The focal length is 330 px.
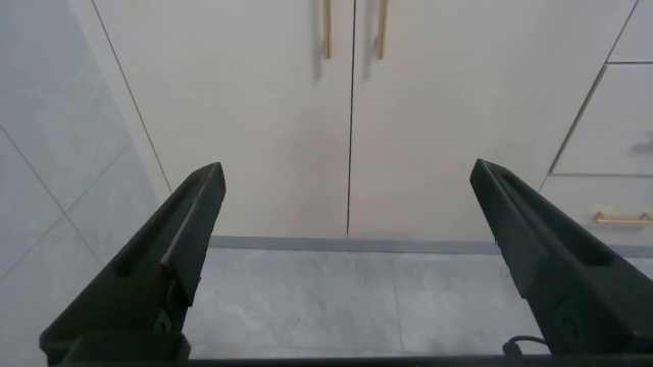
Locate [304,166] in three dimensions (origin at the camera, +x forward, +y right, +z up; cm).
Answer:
(69.3, -4.4, 4.3)

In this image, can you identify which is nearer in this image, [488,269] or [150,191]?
[150,191]

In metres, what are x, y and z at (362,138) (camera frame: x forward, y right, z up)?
(0.642, 0.072, 0.095)

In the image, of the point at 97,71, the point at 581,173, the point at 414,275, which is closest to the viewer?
the point at 97,71

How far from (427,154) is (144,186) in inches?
23.23

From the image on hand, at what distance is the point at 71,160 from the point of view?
1.600 feet

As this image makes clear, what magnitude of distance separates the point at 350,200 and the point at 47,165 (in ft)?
1.780

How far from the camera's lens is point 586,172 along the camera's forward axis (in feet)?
2.248

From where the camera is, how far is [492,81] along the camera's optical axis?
1.835ft

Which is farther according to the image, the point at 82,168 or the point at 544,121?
the point at 544,121

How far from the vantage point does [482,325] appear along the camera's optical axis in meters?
0.784

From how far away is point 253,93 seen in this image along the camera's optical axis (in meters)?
0.582

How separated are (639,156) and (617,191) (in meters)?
0.095

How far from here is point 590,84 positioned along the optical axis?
0.560 metres

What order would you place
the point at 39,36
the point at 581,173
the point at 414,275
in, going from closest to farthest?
the point at 39,36
the point at 581,173
the point at 414,275

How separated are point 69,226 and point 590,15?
0.840 meters

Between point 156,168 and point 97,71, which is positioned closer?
point 97,71

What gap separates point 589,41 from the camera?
51.3cm

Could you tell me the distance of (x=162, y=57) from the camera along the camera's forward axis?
540 mm

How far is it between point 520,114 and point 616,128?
0.643 feet

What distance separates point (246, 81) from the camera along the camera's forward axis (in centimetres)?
56.7

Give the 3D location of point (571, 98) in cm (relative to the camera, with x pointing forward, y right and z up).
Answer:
(57.7, 43.7, 15.8)

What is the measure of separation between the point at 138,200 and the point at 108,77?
0.781ft
